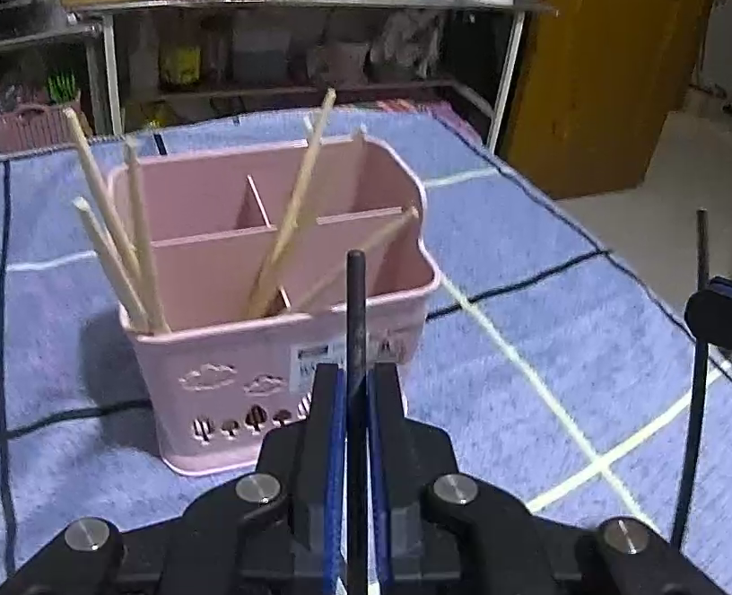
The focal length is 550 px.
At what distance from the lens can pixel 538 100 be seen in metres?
1.53

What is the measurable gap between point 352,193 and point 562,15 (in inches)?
55.07

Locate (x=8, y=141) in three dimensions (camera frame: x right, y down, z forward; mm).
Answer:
(-783, -320, 985)

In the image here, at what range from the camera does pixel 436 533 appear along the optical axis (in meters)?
0.08

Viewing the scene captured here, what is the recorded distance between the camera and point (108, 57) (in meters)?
0.97

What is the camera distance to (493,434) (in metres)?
0.32

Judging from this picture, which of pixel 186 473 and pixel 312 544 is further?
pixel 186 473

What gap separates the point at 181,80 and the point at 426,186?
1106 millimetres

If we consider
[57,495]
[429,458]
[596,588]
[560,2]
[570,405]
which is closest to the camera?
[596,588]

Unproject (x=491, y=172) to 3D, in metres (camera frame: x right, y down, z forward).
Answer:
(0.133, -0.130, 0.563)

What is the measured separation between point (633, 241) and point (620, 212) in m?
0.18

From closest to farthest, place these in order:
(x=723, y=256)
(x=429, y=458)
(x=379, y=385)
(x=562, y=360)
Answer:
(x=429, y=458), (x=379, y=385), (x=562, y=360), (x=723, y=256)

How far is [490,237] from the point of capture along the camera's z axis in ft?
1.56

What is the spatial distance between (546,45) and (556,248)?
47.38 inches

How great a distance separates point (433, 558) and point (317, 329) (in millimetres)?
175

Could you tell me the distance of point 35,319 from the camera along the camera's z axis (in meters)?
0.34

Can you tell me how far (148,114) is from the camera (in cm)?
137.6

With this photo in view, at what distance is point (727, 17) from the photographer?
2.75 meters

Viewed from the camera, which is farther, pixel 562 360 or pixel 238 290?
pixel 562 360

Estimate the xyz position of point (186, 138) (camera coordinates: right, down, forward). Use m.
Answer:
(-0.181, -0.157, 0.517)

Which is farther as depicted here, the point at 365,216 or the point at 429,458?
the point at 365,216

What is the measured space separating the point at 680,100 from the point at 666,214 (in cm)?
157.3

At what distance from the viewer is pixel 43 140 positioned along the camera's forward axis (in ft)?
3.34
